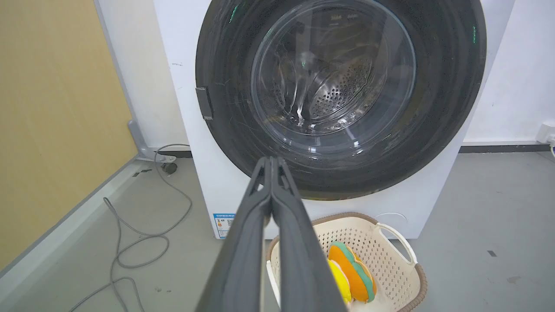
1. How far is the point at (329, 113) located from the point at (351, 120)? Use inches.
2.0 inches
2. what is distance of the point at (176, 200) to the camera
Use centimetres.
87.4 centimetres
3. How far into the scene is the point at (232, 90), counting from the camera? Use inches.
16.0 inches
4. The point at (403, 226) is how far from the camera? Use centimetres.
58.7 centimetres
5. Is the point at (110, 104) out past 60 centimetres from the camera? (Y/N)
Y
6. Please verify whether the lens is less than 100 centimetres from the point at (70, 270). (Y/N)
Y
